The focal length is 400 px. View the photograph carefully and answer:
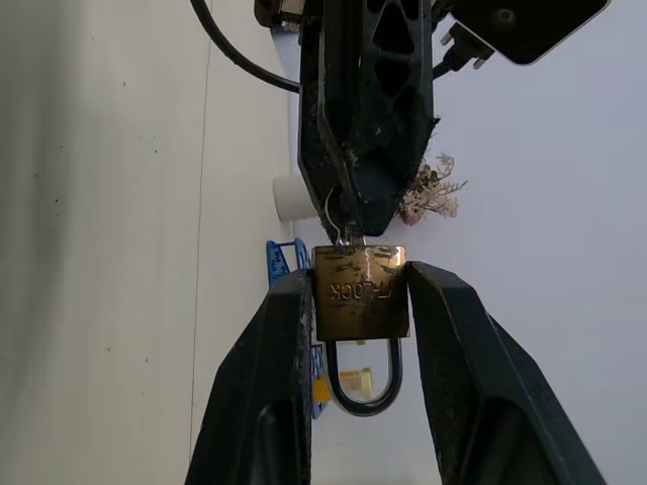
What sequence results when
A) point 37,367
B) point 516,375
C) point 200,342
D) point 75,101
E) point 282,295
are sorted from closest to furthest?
point 516,375 < point 282,295 < point 37,367 < point 75,101 < point 200,342

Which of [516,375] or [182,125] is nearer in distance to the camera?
[516,375]

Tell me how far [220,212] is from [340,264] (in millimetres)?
324

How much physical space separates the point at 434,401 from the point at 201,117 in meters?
0.371

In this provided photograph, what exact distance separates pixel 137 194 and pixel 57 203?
0.075 m

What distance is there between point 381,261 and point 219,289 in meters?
0.300

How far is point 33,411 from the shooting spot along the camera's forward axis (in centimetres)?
16.6

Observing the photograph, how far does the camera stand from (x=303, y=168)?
0.113 meters

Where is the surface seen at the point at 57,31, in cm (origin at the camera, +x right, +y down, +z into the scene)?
(-13.4, -10.9, 20.6)

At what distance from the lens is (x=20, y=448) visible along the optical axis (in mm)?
158

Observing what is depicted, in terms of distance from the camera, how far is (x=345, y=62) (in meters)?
0.091

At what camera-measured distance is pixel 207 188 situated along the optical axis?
382mm

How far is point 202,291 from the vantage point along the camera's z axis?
344 mm

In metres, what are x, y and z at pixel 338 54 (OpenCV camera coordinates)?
(0.005, -0.043, 0.092)

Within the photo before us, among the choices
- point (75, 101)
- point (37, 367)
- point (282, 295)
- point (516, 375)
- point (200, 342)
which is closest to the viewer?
point (516, 375)

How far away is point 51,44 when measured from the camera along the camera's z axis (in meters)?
0.201

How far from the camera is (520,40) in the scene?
0.133 metres

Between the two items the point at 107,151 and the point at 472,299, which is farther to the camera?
the point at 107,151

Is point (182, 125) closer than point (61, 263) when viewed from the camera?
No

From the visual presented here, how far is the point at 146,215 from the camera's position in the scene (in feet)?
0.893

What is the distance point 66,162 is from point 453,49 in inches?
7.46

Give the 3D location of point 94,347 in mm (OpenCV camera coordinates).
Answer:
(-115, 56, 207)

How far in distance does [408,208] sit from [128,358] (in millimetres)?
580
